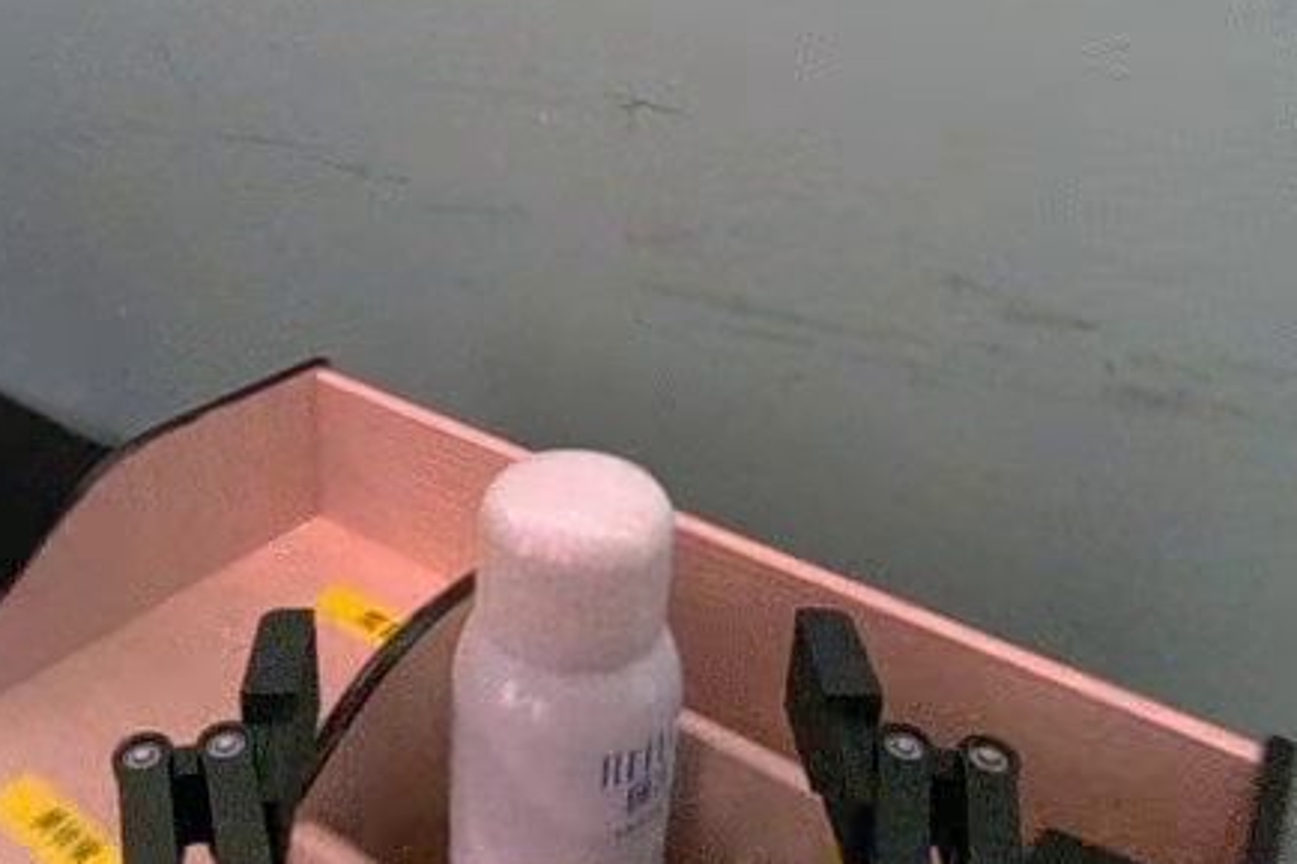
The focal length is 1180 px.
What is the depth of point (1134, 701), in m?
0.24
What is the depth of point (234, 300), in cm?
52.2
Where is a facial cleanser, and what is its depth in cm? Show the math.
Position in the image: (563, 707)
Edges: (452, 671), (679, 671)
Span in the image = 679 − 452 = 227 px
True span ≈ 4.3 cm
Depth = focal length × true span ÷ span in the image = 1180 × 4.3 ÷ 227 = 22.4 cm
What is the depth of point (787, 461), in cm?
38.3
